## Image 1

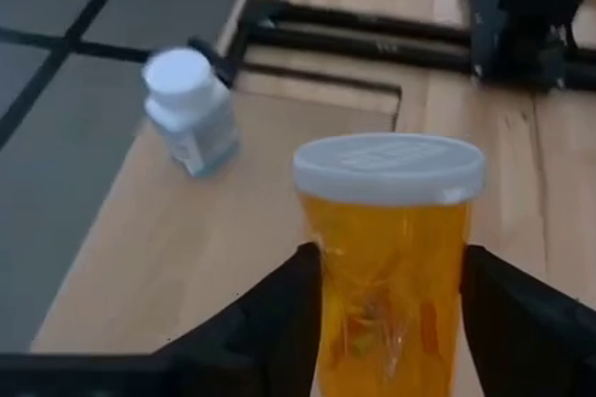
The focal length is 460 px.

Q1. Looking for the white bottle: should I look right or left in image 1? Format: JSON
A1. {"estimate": "left"}

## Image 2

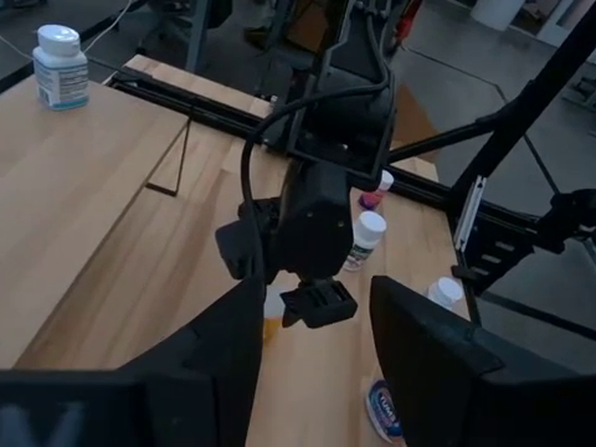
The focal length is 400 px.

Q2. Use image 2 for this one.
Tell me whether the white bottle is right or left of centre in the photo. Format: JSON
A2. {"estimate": "left"}

